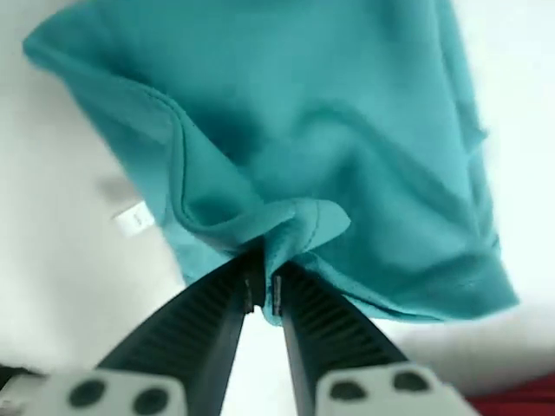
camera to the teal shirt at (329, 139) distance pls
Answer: Approximately 16.5 centimetres.
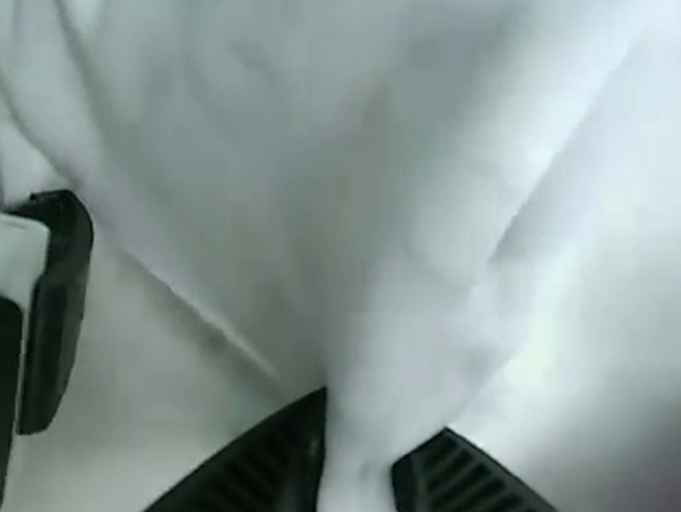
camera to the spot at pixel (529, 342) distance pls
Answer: Approximately 17.5 centimetres.
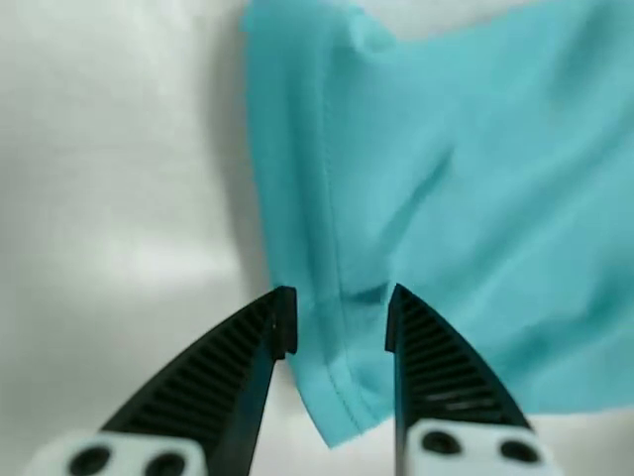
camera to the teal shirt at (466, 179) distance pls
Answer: Approximately 12.6 centimetres.
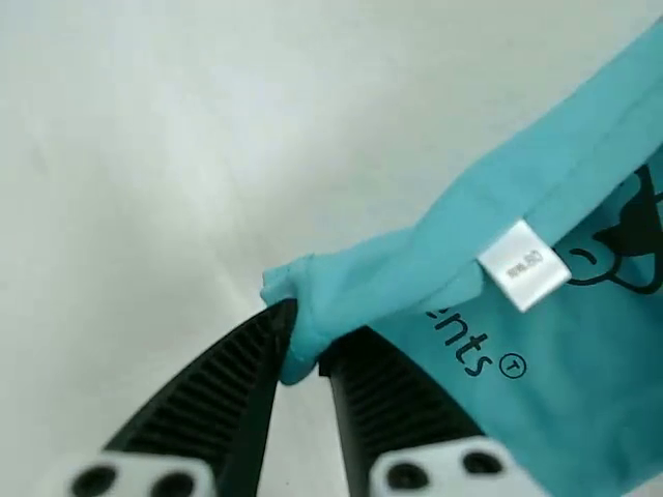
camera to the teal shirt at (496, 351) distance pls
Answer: Approximately 21.8 centimetres.
